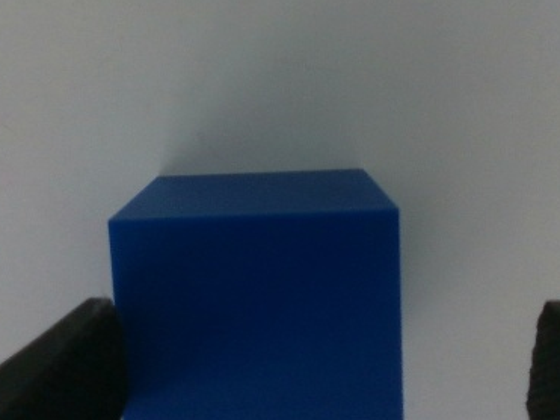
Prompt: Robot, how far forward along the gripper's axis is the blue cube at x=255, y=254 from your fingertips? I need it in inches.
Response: 0.3 in

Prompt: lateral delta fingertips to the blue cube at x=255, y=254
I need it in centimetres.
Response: left 1.3 cm

